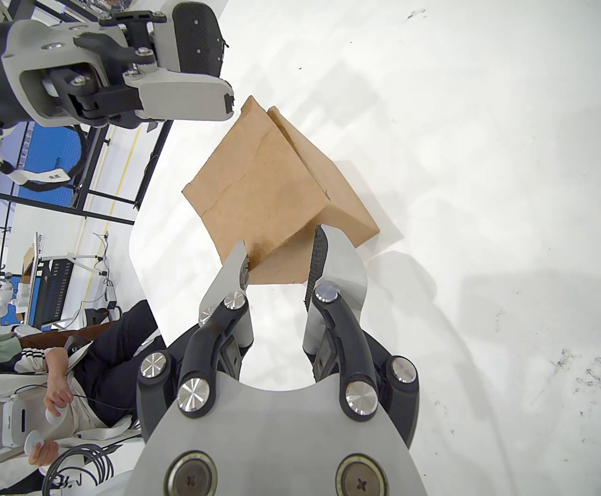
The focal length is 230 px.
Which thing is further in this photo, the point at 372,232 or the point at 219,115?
the point at 372,232

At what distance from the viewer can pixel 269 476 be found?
0.043 meters

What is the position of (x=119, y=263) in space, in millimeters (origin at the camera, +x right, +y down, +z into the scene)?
(-1494, 203, 2026)

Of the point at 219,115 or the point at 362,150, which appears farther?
the point at 362,150

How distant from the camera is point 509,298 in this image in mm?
113

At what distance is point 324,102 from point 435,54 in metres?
0.097

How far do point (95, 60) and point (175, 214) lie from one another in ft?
0.922

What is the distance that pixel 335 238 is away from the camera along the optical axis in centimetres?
9.6

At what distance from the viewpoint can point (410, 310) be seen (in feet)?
0.474

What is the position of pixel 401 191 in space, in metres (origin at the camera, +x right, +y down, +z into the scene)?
(0.084, -0.036, 0.159)

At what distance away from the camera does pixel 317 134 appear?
21.5 centimetres

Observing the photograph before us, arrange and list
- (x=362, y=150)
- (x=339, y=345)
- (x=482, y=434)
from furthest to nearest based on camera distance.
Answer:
(x=362, y=150), (x=482, y=434), (x=339, y=345)

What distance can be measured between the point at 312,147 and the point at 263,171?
0.161 feet

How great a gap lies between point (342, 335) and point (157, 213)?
431 millimetres

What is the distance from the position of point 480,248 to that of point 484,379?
0.243 ft

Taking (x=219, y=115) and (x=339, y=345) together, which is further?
(x=219, y=115)

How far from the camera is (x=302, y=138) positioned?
140 mm

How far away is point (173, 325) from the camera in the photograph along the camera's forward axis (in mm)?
318

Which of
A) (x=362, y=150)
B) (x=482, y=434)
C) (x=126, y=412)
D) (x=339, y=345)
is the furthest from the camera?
(x=126, y=412)

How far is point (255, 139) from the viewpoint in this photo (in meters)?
0.129

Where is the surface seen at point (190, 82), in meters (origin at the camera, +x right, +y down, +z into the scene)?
(-0.047, -0.079, 0.110)

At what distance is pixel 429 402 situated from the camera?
128 mm

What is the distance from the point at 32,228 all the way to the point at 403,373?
3.954m
